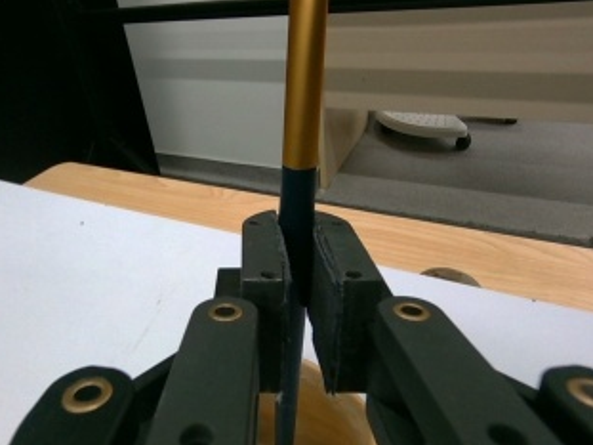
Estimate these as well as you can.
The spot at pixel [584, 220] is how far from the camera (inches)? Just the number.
53

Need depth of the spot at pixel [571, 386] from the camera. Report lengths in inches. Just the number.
2

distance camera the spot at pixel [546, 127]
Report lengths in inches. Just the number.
74

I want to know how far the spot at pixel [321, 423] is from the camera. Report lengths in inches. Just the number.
7

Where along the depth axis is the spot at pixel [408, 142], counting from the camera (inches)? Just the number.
73

